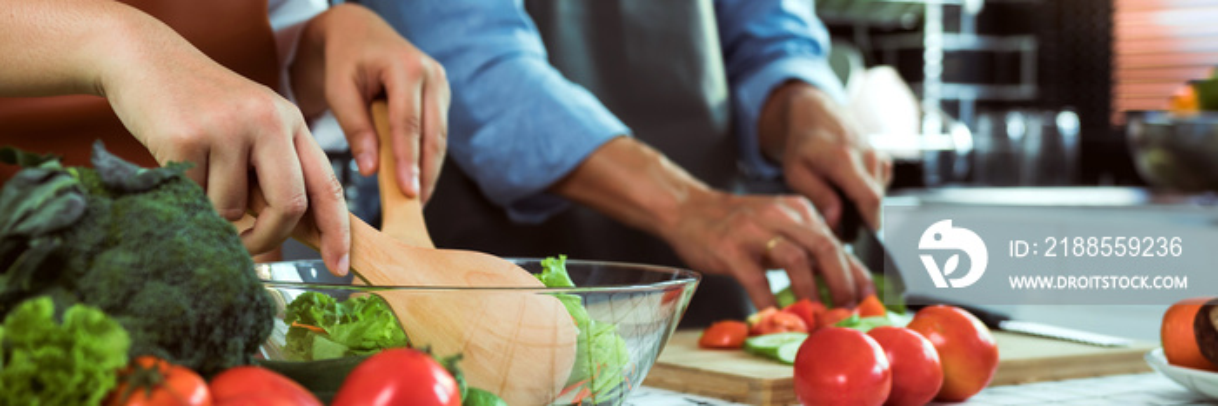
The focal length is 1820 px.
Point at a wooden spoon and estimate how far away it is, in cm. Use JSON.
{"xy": [392, 194], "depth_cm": 118.5}
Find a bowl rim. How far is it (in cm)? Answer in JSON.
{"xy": [651, 286], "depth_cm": 90.5}
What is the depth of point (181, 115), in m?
0.885
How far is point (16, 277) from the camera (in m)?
0.744
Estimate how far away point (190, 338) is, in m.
0.759
